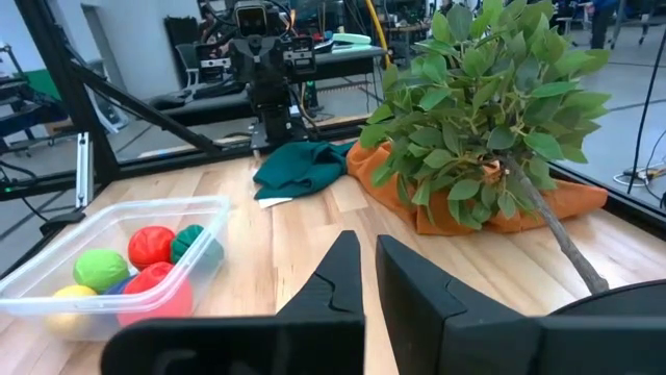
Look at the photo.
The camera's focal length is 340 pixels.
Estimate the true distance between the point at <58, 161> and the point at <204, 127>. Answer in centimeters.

316.3 centimeters

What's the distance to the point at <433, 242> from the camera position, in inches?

14.8 inches

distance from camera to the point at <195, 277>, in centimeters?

31.4 centimeters

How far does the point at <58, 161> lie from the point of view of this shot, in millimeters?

3276 millimeters

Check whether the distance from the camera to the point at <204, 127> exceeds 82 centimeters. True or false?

True

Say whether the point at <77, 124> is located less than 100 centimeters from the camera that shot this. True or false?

True

